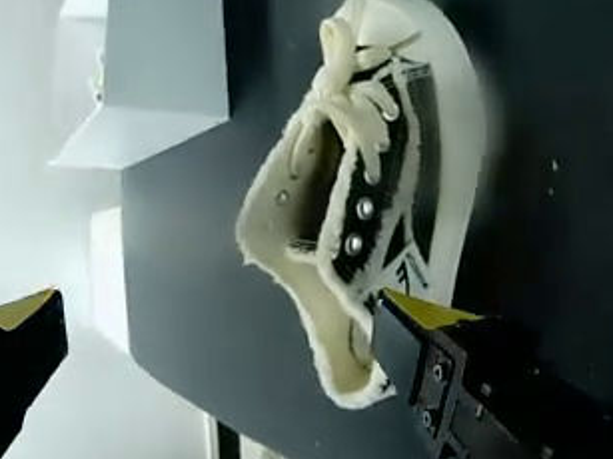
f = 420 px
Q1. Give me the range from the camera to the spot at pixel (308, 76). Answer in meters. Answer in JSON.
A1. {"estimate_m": 0.340}

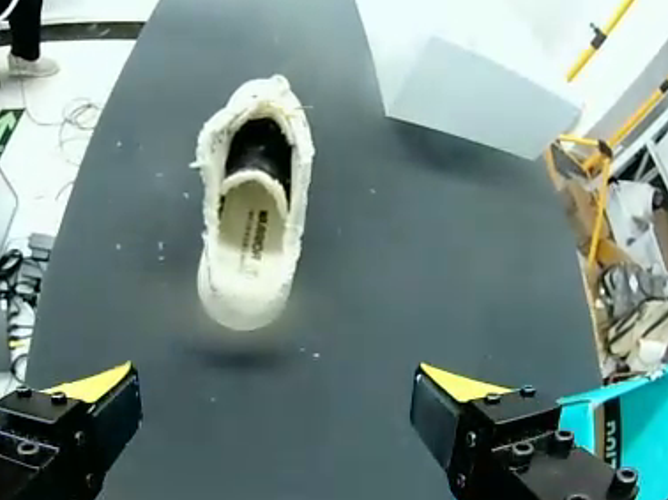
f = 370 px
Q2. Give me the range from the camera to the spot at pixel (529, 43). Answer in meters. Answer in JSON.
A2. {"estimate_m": 0.550}

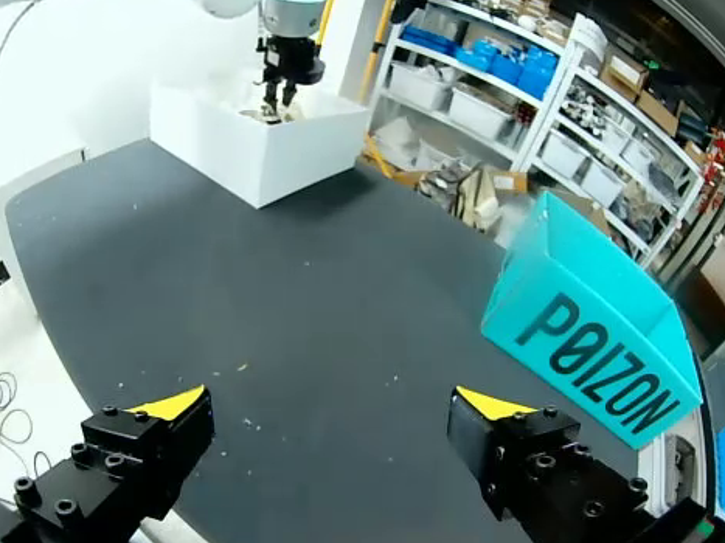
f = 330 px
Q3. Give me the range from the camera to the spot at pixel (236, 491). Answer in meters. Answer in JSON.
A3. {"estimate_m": 0.216}

